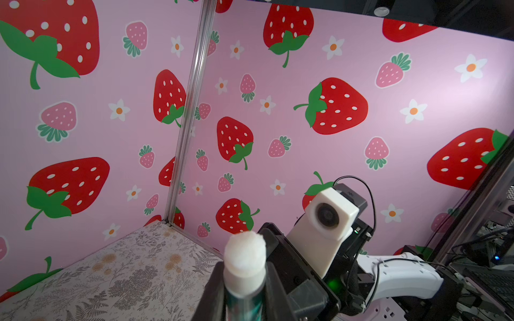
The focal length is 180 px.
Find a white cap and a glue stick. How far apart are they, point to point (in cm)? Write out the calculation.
White cap: pixel (240, 260), depth ≈ 6.5 cm
Glue stick: pixel (250, 285), depth ≈ 6.6 cm
Difference across the image ≈ 1.0 cm
Depth difference = 6.6 − 6.5 = 0.1 cm
Straight-line distance = √(difference across the image² + depth difference²) = √(1.0² + 0.1²) = 1.0 cm
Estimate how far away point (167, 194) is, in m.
0.863
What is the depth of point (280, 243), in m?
0.199
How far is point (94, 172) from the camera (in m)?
0.546
